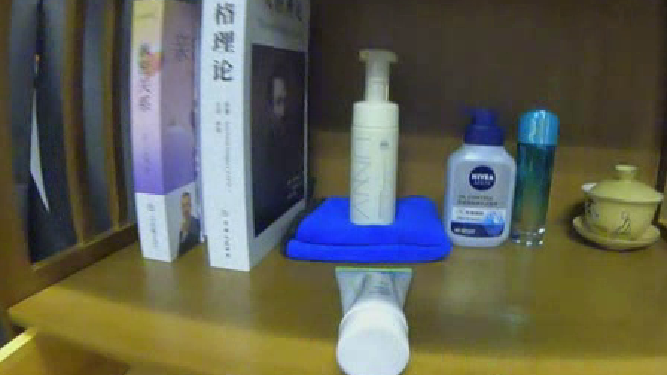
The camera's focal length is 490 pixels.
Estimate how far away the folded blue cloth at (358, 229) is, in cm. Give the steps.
Actual span ≈ 12.2 cm
Opposite edges: (297, 229), (442, 229)
Span in pixels = 442 − 297 = 145 px
Depth = focal length × actual span / span in pixels = 490 × 12.2 / 145 = 41.2 cm
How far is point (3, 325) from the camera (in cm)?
26.0
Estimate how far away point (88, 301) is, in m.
0.292
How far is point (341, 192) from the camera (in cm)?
56.3
